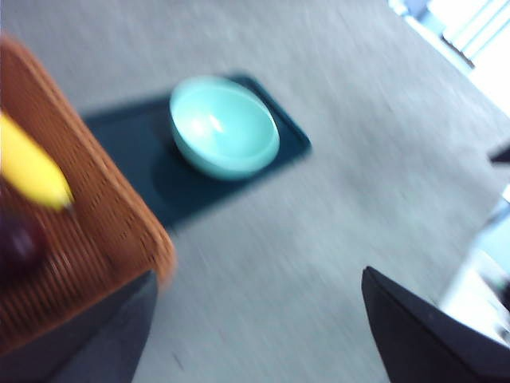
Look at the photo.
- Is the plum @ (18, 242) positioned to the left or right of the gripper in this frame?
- Left.
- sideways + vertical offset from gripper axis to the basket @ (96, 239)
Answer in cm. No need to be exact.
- Left 15 cm, down 8 cm.
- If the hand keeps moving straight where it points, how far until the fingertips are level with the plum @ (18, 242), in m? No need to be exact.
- 0.11 m.
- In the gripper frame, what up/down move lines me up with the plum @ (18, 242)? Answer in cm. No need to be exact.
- Down 5 cm.
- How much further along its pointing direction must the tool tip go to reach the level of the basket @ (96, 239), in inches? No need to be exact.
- 7 in.
